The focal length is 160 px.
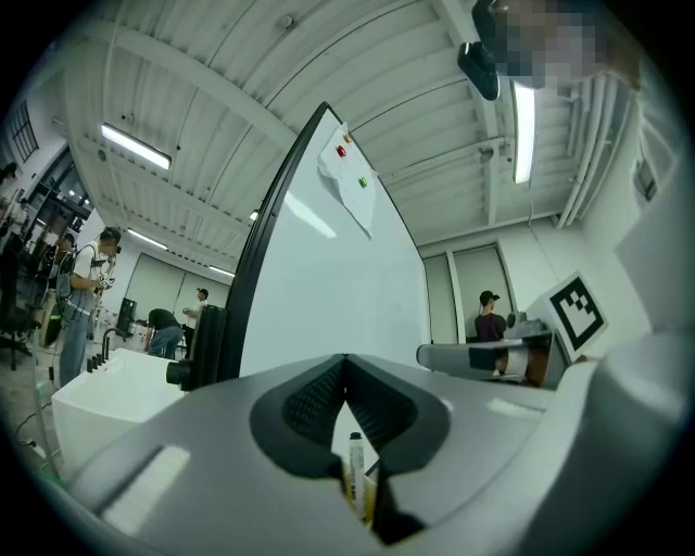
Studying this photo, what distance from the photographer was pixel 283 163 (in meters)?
0.194

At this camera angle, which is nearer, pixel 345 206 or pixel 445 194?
pixel 345 206

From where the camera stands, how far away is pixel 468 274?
7.050 ft

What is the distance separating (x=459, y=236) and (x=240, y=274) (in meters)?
2.950

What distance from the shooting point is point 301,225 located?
0.202m

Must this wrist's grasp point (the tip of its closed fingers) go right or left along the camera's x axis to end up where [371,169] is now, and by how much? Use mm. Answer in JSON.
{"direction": "right", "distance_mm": 75}

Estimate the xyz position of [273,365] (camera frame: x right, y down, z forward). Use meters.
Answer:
(-0.072, 0.085, 0.140)

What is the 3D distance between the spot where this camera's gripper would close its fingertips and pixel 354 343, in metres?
0.163

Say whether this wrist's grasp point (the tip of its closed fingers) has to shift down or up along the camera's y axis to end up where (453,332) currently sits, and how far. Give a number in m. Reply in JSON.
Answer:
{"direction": "down", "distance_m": 0.714}

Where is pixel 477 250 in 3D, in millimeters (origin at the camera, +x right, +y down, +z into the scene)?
(2041, -431, 2158)

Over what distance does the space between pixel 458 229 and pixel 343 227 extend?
9.207 feet

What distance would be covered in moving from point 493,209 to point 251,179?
308.4 centimetres

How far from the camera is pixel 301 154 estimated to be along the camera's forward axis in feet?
0.706

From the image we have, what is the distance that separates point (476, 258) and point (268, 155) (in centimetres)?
310.9

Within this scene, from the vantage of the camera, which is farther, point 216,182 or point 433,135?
point 216,182

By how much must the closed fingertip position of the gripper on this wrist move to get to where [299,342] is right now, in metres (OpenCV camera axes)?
(-0.062, 0.019, 0.063)

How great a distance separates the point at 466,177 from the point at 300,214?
2207 mm

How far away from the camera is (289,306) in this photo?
171mm

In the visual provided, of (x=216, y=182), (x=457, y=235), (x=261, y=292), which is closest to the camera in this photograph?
(x=261, y=292)

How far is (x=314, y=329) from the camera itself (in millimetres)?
195

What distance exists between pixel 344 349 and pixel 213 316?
0.610ft

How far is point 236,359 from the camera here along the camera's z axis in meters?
0.110

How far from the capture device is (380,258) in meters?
0.414

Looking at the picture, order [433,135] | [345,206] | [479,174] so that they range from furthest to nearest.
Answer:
[479,174]
[433,135]
[345,206]

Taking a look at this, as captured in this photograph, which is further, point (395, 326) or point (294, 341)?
point (395, 326)

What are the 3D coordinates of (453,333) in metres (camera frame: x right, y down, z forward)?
(1.474, 0.782, 1.977)

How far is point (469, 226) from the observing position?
7.154 ft
